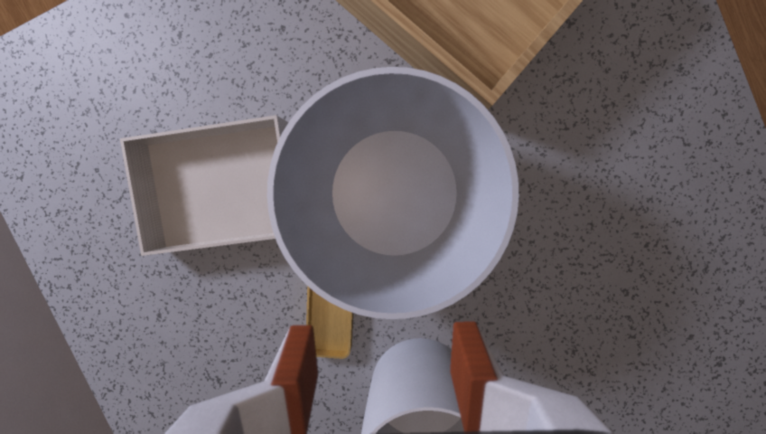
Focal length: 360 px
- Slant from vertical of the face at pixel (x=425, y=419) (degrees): 90
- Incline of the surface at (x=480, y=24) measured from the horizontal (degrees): 0
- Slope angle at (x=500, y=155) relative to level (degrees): 88
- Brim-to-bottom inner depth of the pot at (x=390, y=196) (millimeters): 102
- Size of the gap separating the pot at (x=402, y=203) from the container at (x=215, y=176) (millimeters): 17
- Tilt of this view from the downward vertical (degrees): 5
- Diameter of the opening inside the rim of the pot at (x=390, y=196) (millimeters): 150
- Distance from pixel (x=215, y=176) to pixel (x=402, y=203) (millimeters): 176
